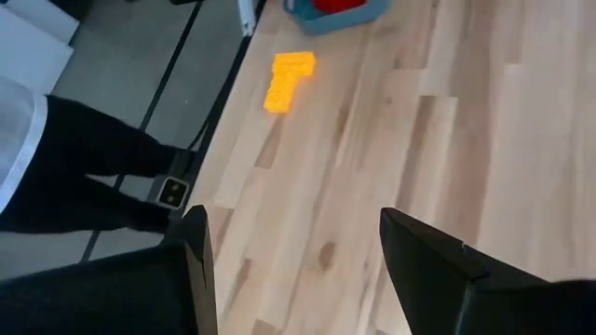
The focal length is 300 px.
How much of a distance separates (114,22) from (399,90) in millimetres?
3346

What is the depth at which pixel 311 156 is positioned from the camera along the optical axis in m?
0.420

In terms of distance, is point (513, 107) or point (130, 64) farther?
point (130, 64)

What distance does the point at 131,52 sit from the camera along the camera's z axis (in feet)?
8.153

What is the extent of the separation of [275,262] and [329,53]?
32.2cm

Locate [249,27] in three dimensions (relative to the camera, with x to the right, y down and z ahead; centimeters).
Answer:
(-10.2, -26.4, 56.1)

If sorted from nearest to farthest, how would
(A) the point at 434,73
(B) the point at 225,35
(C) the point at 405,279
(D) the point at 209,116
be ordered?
(C) the point at 405,279 → (A) the point at 434,73 → (D) the point at 209,116 → (B) the point at 225,35

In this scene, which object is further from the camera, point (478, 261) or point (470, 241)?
point (470, 241)

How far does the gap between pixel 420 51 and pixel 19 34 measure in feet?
11.875

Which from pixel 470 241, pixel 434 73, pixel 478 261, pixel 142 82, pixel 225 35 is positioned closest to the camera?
pixel 478 261

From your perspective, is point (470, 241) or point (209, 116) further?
point (209, 116)

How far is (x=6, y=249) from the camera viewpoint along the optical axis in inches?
86.11

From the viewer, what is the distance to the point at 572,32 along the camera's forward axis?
0.336 meters

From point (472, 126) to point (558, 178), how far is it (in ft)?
0.315

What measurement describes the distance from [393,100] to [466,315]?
0.368 m

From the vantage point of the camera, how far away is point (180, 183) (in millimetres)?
467

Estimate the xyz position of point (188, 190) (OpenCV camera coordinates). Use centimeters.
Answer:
(-18.4, 3.4, 48.2)

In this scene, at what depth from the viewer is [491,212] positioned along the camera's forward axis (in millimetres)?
309

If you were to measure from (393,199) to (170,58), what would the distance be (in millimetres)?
2302

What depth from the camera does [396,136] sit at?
1.245 ft

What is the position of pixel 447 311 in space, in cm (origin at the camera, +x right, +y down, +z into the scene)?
(3.2, 3.2, 6.7)

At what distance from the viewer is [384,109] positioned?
40.0 centimetres

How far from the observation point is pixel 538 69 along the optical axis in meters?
0.337
